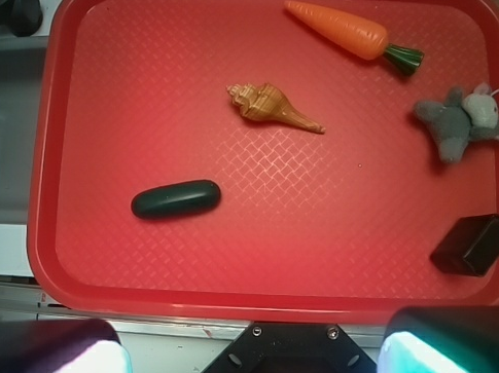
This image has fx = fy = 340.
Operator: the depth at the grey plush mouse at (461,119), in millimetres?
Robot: 261 mm
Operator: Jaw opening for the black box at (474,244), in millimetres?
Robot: 56 mm
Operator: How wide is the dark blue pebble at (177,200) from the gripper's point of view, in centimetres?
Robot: 2.5 cm
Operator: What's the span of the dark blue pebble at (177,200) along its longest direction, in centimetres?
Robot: 7.1 cm
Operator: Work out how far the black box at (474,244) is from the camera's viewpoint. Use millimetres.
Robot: 234 mm
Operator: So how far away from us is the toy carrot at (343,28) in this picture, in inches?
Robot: 11.0 in
